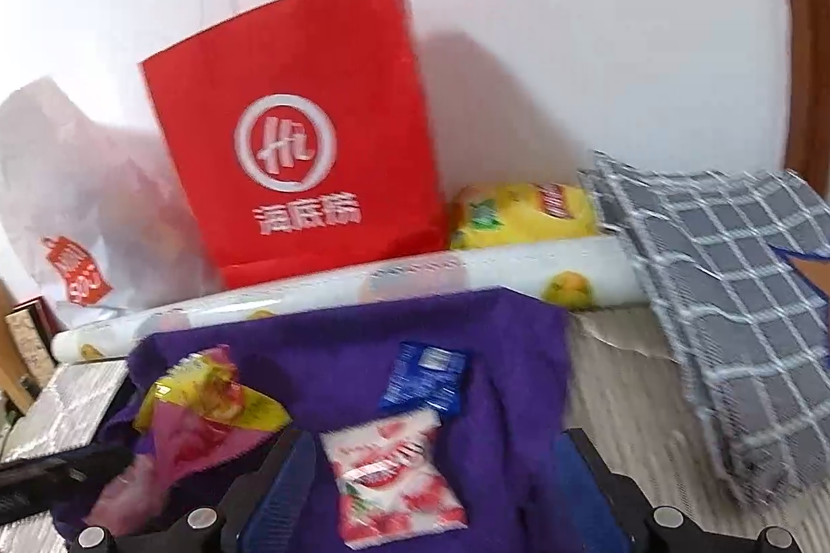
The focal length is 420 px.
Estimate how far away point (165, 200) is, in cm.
36.0
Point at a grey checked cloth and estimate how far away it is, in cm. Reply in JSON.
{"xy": [760, 304], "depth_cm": 24.2}
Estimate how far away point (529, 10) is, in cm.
31.5
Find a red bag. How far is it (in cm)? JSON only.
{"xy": [294, 142], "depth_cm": 29.0}
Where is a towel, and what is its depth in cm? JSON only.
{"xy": [510, 358], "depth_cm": 26.4}
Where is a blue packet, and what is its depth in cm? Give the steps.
Pixel: (425, 378)
Edge pixels: (390, 376), (462, 389)
Size in pixels = √((462 - 390)² + (389 - 376)²) = 73 px
Real size ≈ 4.9 cm
Distance from the camera = focal length · real size / size in pixels = 420 · 4.9 / 73 = 28.2 cm
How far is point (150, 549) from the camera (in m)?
0.062
